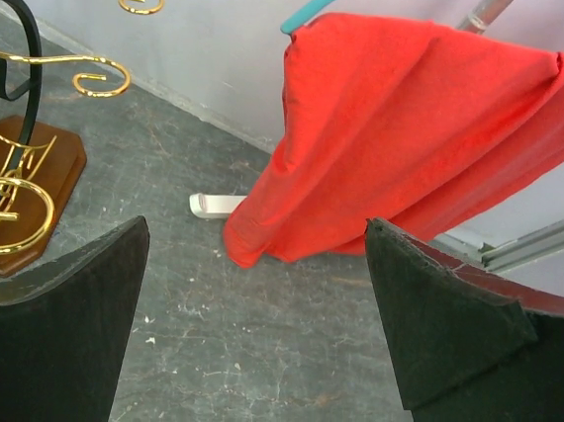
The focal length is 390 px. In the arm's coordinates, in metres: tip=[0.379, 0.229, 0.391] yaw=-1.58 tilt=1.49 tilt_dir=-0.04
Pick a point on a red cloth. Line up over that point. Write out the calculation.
Red cloth: pixel (420, 123)
Where the gripper would land: (148, 374)
Offset right in the image ≈ 0.178 m
Offset up in the image ≈ 0.171 m
Image right, in the arm's axes = (cos(yaw), sin(yaw)) = (cos(-1.58), sin(-1.58)) = (-0.009, -1.000)
Image up, in the arm's axes = (-sin(yaw), cos(yaw)) = (1.000, -0.009)
Move = offset right × image right + offset up × image up = 0.178 × (-0.009, -1.000) + 0.171 × (1.000, -0.009) = (0.169, -0.180) m
New position = tip + move = (0.379, 0.229) + (0.169, -0.180) = (0.548, 0.049) m
Distance to move = √(0.169² + (-0.180)²) = 0.247 m
Lined up already (within 0.02 m)? 0.247 ≥ 0.02, so no
